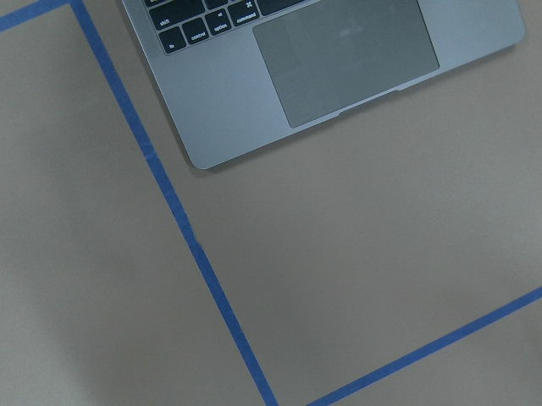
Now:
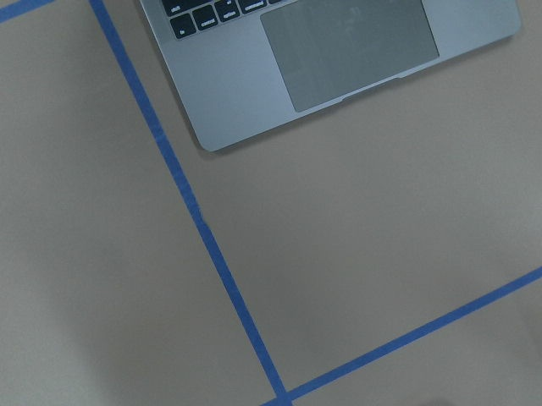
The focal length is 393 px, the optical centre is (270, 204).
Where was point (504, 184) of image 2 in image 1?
[508, 199]
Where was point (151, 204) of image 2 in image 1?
[141, 224]
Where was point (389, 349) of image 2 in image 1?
[389, 370]
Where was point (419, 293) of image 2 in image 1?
[420, 313]
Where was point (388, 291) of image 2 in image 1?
[388, 310]
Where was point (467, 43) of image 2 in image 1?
[469, 53]
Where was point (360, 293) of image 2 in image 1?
[359, 313]
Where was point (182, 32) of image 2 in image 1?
[172, 46]
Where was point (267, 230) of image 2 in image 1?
[262, 249]
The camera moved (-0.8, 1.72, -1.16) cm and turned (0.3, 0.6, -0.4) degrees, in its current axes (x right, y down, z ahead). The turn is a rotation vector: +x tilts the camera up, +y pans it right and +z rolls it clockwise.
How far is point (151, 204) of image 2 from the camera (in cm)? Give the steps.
Match in image 1: (141, 224)
Lens distortion: small
Without the rotation = (141, 224) rotated by (-0.3, -0.6, 0.4) degrees = (136, 225)
Shift in y = 225 - 204 = 21 px
Pixels from centre = 225 - 204 = 21 px
Depth = (focal length * move down - pixels from centre * move ahead) / shift = (393 * 1.72 - 21 * (-1.16)) / 21 = (675.96 - (-24.36)) / 21 = 700.32 / 21 = 33.3 cm
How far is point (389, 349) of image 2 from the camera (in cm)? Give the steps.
Match in image 1: (389, 370)
Lens distortion: small
Without the rotation = (389, 370) rotated by (-0.3, -0.6, 0.4) degrees = (384, 373)
Shift in y = 373 - 349 = 24 px
Pixels from centre = 373 - 204 = 169 px
Depth = (focal length * move down - pixels from centre * move ahead) / shift = (393 * 1.72 - 169 * (-1.16)) / 24 = (675.96 - (-196.04)) / 24 = 872 / 24 = 36.3 cm
